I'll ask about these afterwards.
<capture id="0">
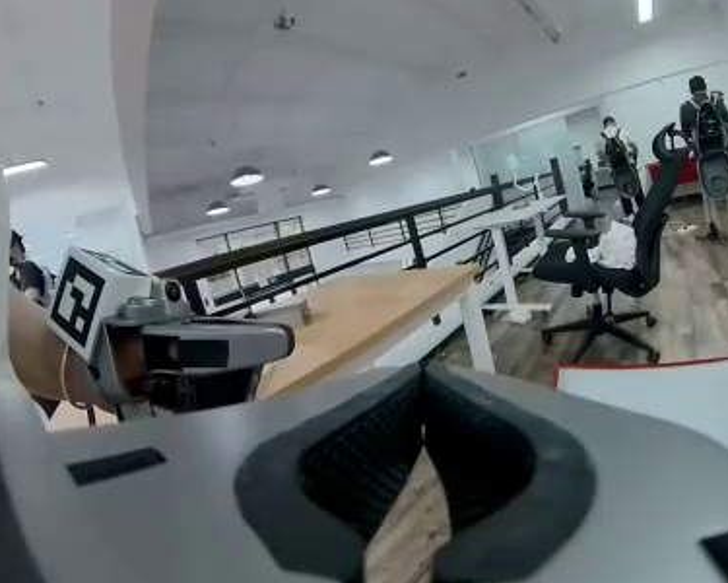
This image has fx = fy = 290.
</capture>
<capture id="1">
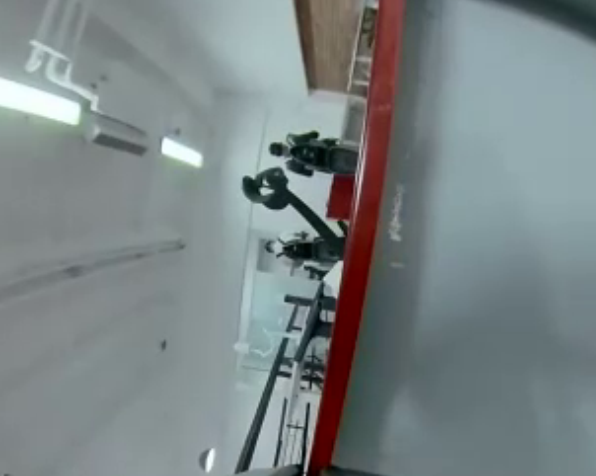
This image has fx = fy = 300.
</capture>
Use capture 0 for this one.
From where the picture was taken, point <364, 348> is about 0.64m away.
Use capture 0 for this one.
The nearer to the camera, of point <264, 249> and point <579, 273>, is point <579, 273>.
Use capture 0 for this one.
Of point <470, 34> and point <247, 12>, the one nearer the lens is point <247, 12>.
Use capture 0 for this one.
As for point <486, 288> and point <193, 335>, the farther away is point <486, 288>.
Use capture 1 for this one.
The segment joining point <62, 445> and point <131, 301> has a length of 2.24m.
